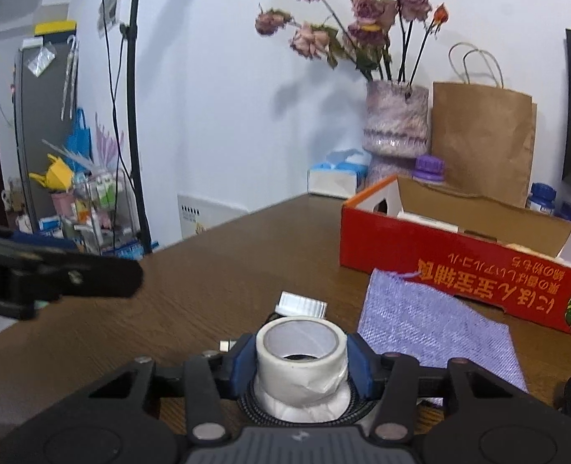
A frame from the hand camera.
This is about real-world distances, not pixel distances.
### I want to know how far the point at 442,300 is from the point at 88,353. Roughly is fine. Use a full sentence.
A straight line from the point at 442,300 to the point at 88,353 would be 29 cm long.

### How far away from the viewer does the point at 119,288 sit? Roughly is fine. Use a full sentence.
The z-distance from the camera to the point at 119,288 is 12 cm.

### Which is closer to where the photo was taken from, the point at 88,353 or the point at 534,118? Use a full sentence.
Of the point at 88,353 and the point at 534,118, the one in front from the camera's view is the point at 88,353.

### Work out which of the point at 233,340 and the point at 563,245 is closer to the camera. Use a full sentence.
In this photo, of the point at 233,340 and the point at 563,245, the one closer to the camera is the point at 233,340.

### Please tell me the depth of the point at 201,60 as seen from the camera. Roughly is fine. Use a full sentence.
The distance between the lens and the point at 201,60 is 96 cm.

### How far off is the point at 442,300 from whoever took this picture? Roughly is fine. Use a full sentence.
The image puts the point at 442,300 at a depth of 21 cm.

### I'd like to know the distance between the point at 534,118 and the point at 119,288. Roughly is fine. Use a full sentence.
The real-world distance between the point at 534,118 and the point at 119,288 is approximately 66 cm.

